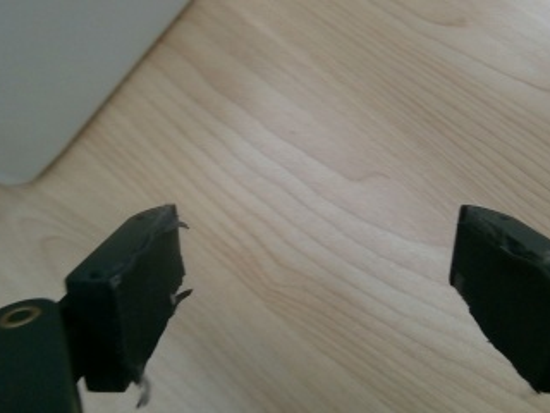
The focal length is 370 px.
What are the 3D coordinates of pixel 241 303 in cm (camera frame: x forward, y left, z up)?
(17.1, 1.5, -4.4)

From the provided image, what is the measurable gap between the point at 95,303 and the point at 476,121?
18.5 centimetres

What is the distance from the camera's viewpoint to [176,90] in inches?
7.42

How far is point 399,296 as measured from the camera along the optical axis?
16.9 centimetres

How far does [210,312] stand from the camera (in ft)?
0.560

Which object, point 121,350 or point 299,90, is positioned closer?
point 121,350

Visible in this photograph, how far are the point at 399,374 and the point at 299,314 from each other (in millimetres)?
51

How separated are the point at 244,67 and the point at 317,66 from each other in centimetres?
3.6

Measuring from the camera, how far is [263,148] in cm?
18.2

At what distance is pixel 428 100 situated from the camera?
184 mm

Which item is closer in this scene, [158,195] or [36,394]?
[36,394]

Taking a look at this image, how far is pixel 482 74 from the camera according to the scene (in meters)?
0.185

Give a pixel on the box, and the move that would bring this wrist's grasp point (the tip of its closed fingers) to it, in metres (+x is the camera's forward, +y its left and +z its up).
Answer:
[26,78], offset (0.026, 0.103, 0.053)

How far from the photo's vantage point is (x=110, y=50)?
0.541 feet

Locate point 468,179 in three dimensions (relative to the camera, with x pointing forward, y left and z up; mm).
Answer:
(177, -93, 13)

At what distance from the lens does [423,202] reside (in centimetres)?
17.6

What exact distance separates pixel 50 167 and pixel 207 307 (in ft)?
0.335
